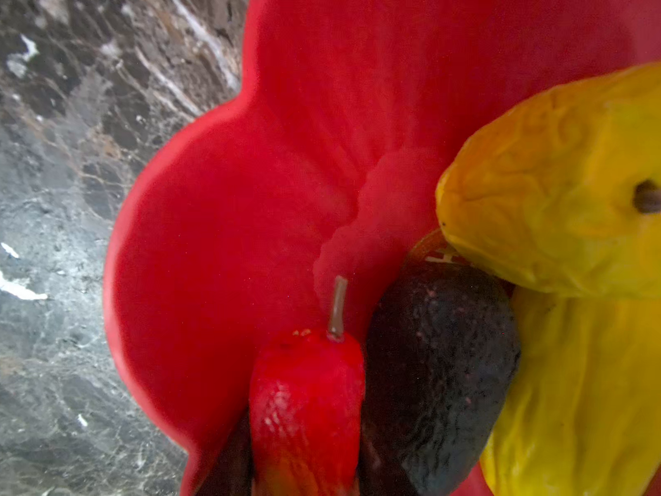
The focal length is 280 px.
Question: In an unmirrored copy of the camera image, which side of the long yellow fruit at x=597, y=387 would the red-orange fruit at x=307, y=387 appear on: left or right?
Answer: left

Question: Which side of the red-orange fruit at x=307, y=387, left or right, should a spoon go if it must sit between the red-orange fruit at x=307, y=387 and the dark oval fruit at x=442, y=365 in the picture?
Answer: right

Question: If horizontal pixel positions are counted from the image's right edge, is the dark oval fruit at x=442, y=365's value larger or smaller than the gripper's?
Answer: smaller

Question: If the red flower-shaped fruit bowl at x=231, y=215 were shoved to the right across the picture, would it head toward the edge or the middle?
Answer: the middle

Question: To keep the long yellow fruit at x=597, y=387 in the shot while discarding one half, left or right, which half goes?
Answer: left

